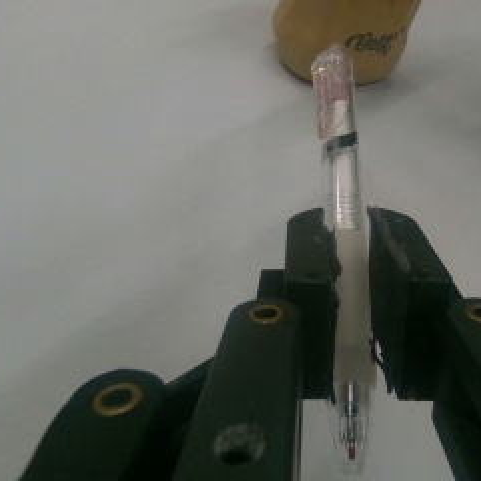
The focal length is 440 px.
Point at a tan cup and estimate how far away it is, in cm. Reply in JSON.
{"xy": [359, 25], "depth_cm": 23.8}
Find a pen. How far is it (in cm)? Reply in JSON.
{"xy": [353, 369], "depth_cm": 8.6}
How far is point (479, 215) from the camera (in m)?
0.23
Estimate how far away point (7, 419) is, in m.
0.13
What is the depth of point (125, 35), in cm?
26.1
